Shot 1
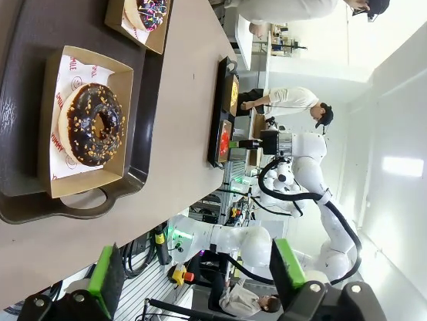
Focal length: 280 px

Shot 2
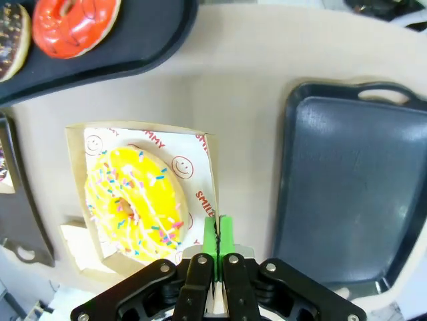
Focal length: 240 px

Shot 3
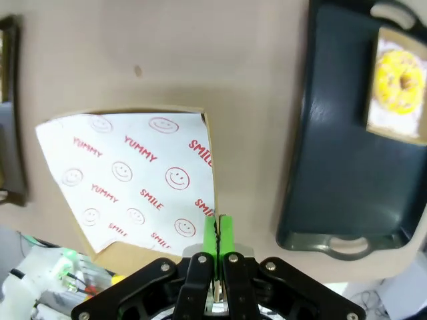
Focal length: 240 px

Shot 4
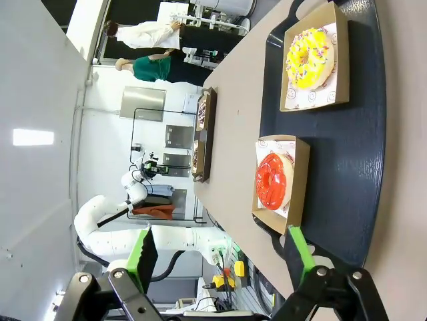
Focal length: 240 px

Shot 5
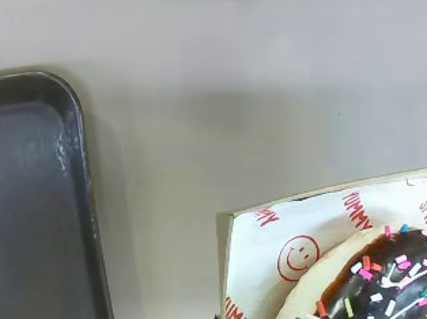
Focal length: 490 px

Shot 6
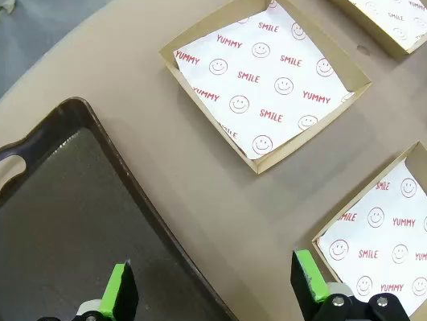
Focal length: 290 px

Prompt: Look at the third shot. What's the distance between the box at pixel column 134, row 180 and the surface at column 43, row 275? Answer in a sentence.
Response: In the real scene, the box at pixel column 134, row 180 and the surface at column 43, row 275 are separated by 675 mm, point to point.

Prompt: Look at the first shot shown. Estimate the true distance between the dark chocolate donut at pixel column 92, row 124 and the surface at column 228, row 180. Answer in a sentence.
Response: The dark chocolate donut at pixel column 92, row 124 and the surface at column 228, row 180 are 2639 mm apart.

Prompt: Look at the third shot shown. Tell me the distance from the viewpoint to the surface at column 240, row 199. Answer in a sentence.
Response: Seen from the camera, the surface at column 240, row 199 lies at a depth of 360 mm.

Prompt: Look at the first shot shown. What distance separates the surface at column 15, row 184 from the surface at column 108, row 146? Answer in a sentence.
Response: Measured in 3D, the distance from the surface at column 15, row 184 to the surface at column 108, row 146 is 116 mm.

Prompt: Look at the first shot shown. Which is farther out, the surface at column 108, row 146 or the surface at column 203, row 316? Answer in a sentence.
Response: Of the surface at column 108, row 146 and the surface at column 203, row 316, the camera is farther from the surface at column 203, row 316.

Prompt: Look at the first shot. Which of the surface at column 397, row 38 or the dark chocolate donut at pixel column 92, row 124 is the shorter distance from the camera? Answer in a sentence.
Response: Of the two, the surface at column 397, row 38 and the dark chocolate donut at pixel column 92, row 124, the one nearest the camera is the dark chocolate donut at pixel column 92, row 124.

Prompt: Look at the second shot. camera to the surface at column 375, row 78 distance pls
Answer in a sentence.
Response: Relative to the camera, the surface at column 375, row 78 sits at a depth of 254 mm.

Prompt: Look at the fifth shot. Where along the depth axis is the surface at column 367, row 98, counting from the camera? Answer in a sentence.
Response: The distance from the camera to the surface at column 367, row 98 is 341 mm.

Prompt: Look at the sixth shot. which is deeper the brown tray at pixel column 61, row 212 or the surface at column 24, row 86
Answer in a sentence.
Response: For the brown tray at pixel column 61, row 212 versus the surface at column 24, row 86, the deeper object is the surface at column 24, row 86.

